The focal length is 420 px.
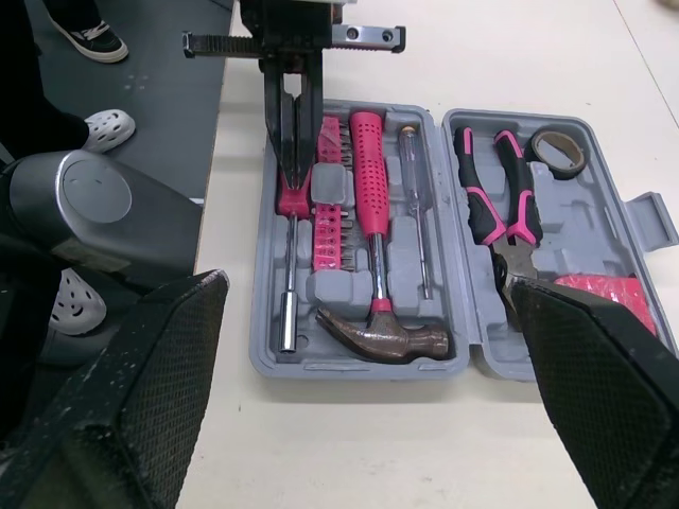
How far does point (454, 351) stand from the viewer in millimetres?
231

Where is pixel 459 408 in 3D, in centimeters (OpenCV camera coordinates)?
(6.6, 8.6, 23.4)

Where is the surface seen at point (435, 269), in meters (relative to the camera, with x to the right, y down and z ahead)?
(0.056, 0.008, 0.253)

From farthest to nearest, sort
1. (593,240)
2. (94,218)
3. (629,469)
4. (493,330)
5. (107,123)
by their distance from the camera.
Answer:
(107,123), (94,218), (593,240), (493,330), (629,469)

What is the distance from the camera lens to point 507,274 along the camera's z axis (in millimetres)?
256

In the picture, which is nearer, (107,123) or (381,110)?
(381,110)

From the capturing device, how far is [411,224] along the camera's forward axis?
0.267 m

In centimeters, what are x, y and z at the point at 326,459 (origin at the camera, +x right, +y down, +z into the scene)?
(-0.9, 10.6, 21.7)

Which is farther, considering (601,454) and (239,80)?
(239,80)

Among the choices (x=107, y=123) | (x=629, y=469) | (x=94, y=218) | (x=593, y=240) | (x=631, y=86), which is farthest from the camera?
(x=107, y=123)

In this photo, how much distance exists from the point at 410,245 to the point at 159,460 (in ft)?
0.695

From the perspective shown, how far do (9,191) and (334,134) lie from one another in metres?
0.244

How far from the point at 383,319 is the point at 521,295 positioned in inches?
5.52

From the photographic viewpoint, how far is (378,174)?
11.02 inches

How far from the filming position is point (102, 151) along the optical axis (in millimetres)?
1057

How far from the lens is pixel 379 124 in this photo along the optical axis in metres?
0.304

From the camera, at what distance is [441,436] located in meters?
0.227

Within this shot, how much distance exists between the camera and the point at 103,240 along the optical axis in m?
0.332

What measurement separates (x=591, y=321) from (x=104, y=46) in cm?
146.2

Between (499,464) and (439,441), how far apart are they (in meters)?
0.034

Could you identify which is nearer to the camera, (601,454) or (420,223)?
(601,454)

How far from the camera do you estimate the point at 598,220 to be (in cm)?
29.0

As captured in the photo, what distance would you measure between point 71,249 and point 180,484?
317mm
